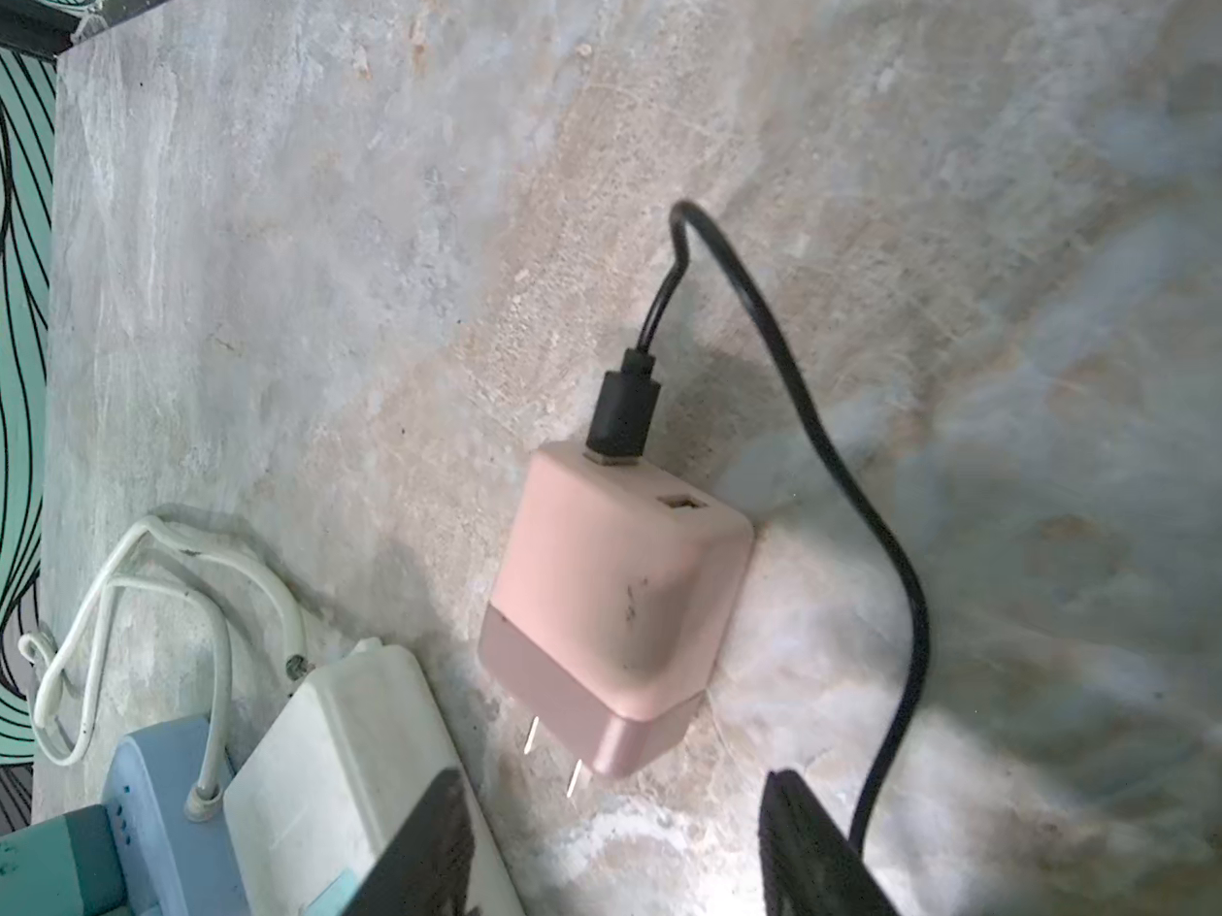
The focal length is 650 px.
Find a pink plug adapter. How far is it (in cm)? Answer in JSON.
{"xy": [628, 550], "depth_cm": 11.0}
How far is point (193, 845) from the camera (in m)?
0.237
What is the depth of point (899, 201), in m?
0.108
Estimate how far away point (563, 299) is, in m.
0.152
